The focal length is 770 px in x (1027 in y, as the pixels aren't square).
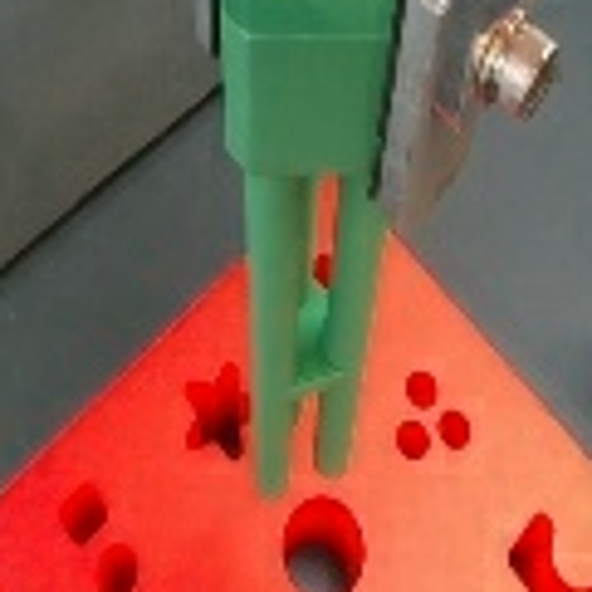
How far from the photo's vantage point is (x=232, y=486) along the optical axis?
340 mm

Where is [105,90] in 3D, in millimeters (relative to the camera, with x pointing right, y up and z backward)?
(-114, 92, -449)

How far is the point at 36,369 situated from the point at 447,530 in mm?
224

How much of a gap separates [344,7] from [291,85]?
1.4 centimetres

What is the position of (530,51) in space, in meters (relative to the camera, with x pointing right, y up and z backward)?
(0.036, 0.028, -0.117)

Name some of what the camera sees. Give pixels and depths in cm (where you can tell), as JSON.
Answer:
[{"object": "red block", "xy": [344, 574]}, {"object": "green peg", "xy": [315, 31], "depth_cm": 12.8}]

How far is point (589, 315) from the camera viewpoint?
17.40 inches

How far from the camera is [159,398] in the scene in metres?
0.355

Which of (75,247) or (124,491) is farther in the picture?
(75,247)

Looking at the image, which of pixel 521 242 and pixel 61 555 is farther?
pixel 521 242

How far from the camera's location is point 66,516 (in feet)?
1.106

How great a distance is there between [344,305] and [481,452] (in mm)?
184

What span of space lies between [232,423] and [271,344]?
0.200 meters

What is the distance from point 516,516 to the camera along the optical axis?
13.45 inches

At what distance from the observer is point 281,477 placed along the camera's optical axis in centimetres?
23.1

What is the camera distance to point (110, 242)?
447mm

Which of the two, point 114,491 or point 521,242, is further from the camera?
point 521,242

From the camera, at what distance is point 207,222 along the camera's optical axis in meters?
0.454
